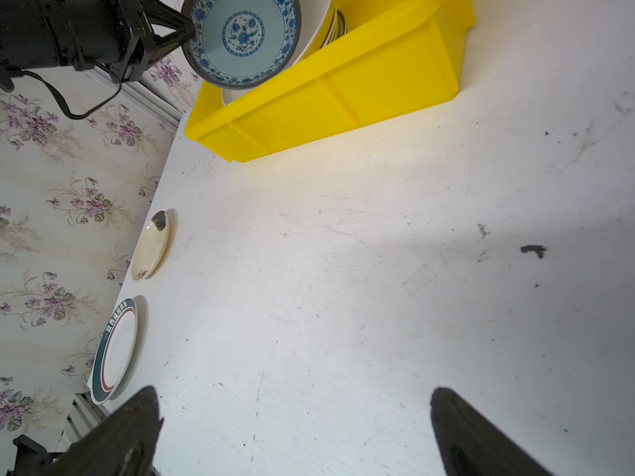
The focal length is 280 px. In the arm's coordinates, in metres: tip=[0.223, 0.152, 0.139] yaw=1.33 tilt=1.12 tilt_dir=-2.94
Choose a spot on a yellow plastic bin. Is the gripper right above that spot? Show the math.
Yellow plastic bin: at (385, 72)
Going straight down, the gripper lands at: (427, 398)
Gap right in the image ≈ 0.035 m, after correcting for the viewing angle (in raw pixels, the point is left of the landing spot)
Gap up in the image ≈ 0.221 m
Image right, in the arm's axes = (cos(yaw), sin(yaw)) = (cos(1.33), sin(1.33)) = (0.238, 0.971)
Image up, in the arm's axes = (-sin(yaw), cos(yaw)) = (-0.971, 0.238)
Move = gap right * image right + gap up * image up = 0.035 * (0.238, 0.971) + 0.221 * (-0.971, 0.238) = (-0.206, 0.087) m
New position = tip + move = (0.223, 0.152) + (-0.206, 0.087) = (0.017, 0.239) m
Length of the move = sqrt((-0.206)^2 + 0.087^2) = 0.224 m
Lined up (within 0.02 m)? 0.224 >= 0.02, so no
